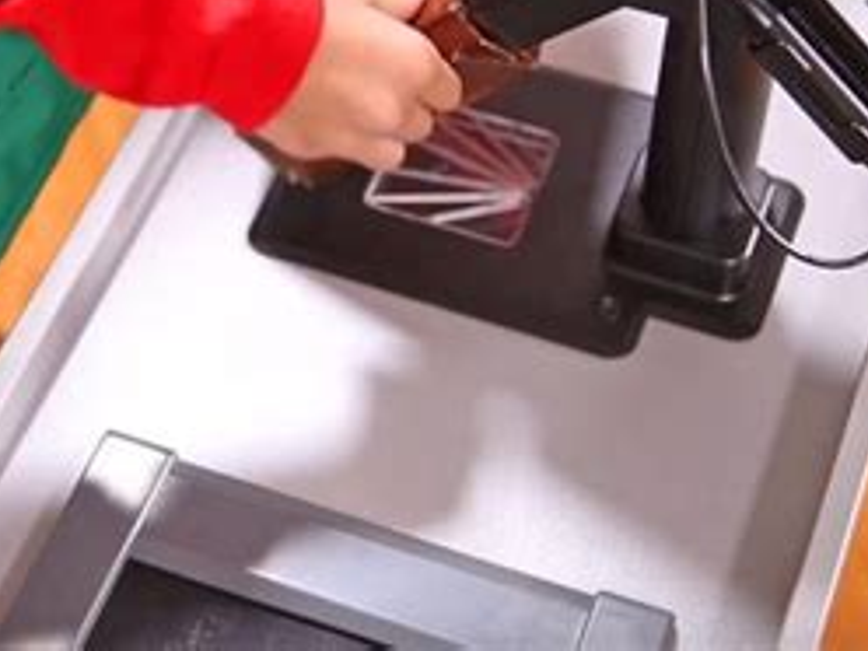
Q1. Camera distance of the black scanner base @ [565, 239]? Give it in metres. Tell me briefly.
A1. Estimated at 1.41 metres.

Q2. How long is the black scanner base @ [565, 239]? Give it in metres. Tell me briefly.
A2. Probably 0.23 metres.

Q3. I need the actual distance from the black scanner base @ [565, 239] to the stylus cord @ [726, 148], not the on-screen one. Give it in metres. Answer in a sentence.
A3. I'd say 0.16 metres.

